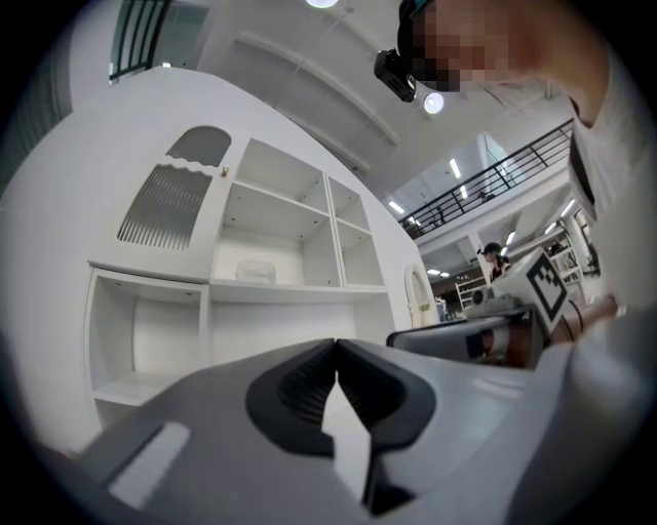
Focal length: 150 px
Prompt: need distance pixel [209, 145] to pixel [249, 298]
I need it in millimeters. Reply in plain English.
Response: Taking depth into account, pixel [209, 145] and pixel [249, 298] are 548 mm apart.

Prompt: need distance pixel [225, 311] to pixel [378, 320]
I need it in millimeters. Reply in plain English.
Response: Taking depth into account, pixel [225, 311] and pixel [378, 320] are 666 mm apart.

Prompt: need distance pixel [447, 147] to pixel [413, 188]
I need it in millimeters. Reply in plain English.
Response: Taking depth into account, pixel [447, 147] and pixel [413, 188] are 1820 mm apart.

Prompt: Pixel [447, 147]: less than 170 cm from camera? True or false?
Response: False

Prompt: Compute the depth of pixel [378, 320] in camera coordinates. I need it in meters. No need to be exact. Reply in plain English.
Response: The range from the camera to pixel [378, 320] is 0.72 m.

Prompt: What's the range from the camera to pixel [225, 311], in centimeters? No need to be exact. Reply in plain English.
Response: Pixel [225, 311] appears at a camera distance of 47 cm.

